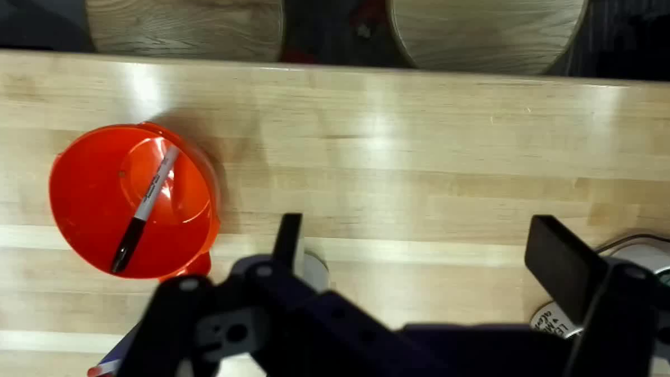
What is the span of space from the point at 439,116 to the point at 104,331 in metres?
0.45

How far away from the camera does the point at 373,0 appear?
1.20m

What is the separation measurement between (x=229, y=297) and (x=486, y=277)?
40.7 centimetres

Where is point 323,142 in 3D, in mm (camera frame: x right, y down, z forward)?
(-12, -47, 414)

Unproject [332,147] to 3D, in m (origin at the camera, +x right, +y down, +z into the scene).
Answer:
(-0.003, -0.041, 0.416)

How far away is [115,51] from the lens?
0.68 metres

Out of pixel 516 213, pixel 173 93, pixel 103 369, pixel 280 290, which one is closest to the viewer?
pixel 280 290

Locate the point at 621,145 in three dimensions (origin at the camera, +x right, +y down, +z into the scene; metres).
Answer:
(0.291, -0.044, 0.413)

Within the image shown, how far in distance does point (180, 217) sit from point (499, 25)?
589 millimetres

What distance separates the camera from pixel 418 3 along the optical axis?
67.6 centimetres

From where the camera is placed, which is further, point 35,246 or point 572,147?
point 35,246

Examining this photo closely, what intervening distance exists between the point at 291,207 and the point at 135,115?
0.18 m

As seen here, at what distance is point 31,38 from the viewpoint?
1260 mm

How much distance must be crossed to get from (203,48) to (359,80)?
0.40 m

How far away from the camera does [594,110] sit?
1.323 feet

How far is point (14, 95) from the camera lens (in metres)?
0.40

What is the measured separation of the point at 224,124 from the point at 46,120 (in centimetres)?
17.5

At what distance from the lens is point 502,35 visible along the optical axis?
2.257 feet

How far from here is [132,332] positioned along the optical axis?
434mm

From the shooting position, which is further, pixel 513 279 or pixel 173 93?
pixel 513 279

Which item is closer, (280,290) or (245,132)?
(280,290)

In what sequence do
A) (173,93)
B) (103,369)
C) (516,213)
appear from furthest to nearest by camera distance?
(516,213) → (173,93) → (103,369)

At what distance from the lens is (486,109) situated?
0.40m
